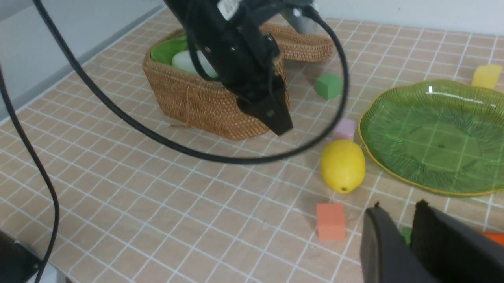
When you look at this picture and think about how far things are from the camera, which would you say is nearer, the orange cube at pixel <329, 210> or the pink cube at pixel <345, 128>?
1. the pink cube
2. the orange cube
2
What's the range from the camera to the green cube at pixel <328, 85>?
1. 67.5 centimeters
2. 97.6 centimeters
1
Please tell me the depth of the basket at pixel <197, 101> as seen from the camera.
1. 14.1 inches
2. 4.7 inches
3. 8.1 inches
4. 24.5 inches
4
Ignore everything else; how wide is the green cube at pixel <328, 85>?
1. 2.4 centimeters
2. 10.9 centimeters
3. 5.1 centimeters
3
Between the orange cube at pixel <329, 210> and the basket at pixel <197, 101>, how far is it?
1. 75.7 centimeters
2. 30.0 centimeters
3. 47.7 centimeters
2
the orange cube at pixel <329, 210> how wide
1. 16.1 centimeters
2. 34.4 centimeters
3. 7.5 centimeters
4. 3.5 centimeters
4
